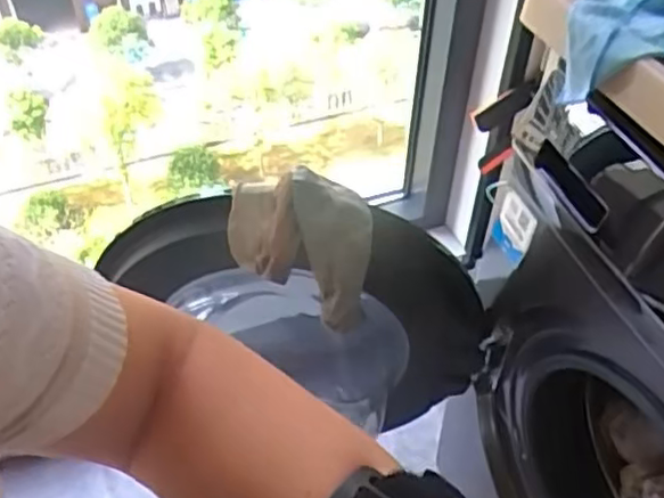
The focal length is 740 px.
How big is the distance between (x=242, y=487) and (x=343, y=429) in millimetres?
46

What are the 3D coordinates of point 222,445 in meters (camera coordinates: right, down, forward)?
(-0.043, 0.077, 0.289)

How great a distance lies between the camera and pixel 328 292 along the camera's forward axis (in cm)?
78.8

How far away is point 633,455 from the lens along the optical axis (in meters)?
0.969

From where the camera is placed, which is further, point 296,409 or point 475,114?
point 475,114

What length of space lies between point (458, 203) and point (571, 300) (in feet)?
1.885

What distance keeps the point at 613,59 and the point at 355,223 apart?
0.287 metres

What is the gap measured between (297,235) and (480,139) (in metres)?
0.516

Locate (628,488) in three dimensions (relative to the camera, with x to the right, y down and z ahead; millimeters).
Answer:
(386, 312, 977)

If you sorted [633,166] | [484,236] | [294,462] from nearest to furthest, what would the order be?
[294,462], [633,166], [484,236]

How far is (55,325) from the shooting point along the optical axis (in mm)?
253

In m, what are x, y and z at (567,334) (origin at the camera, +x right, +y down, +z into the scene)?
(0.254, 0.092, 0.805)

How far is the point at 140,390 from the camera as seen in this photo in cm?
31.0

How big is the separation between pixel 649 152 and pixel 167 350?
1.634 ft

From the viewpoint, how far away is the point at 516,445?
99.0 cm

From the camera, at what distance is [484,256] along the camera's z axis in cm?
127.8

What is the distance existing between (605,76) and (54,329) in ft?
1.757

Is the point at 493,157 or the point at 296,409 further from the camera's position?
the point at 493,157

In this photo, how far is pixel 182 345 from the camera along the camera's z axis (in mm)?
312

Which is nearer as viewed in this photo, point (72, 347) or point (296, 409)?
point (72, 347)

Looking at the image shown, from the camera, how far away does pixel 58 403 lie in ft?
0.836

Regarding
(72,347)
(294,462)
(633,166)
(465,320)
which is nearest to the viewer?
(72,347)

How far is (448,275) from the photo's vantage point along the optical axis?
0.864 meters
